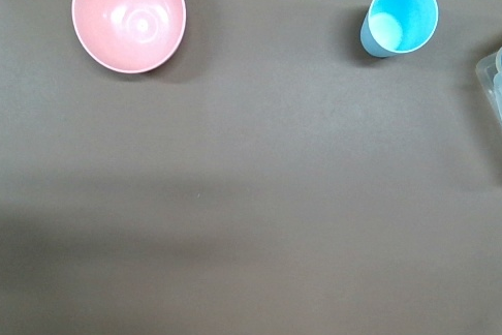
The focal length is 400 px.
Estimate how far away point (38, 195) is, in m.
0.553
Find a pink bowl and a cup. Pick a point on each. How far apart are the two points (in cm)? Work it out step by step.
Pink bowl: pixel (128, 3), depth ≈ 49.2 cm
Cup: pixel (399, 24), depth ≈ 49.9 cm
Offset across the image ≈ 33.9 cm
Depth offset = 49.9 − 49.2 = 0.7 cm
Total distance = √(offset across the image² + depth offset²) = √(33.9² + 0.7²) = 33.9 cm
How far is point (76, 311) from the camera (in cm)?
58.2
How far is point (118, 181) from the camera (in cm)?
54.8
